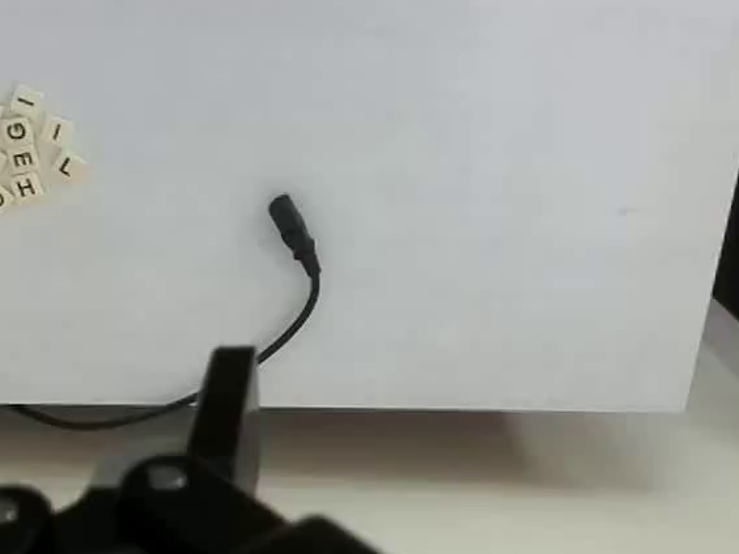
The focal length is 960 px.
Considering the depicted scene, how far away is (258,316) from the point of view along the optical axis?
70.9 centimetres

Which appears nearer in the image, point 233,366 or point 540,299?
point 233,366

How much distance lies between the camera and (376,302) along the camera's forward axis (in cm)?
71.4

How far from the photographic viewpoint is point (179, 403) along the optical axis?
2.406 feet

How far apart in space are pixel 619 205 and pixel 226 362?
59.9cm

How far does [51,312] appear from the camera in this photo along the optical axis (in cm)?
68.9

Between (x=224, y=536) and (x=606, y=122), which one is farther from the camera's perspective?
(x=606, y=122)

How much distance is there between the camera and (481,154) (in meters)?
0.679

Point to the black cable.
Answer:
(306, 251)

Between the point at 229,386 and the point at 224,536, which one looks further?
the point at 229,386

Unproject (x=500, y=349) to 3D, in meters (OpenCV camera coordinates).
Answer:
(0.100, 0.056, 0.742)

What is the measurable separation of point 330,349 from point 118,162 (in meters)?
0.209

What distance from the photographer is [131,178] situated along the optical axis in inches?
25.88

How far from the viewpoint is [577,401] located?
2.519 feet

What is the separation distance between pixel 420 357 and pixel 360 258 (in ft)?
0.314

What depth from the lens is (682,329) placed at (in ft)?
2.470

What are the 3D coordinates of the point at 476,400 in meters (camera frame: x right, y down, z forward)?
(0.084, 0.097, 0.757)

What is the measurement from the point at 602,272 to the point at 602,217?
4.4 cm
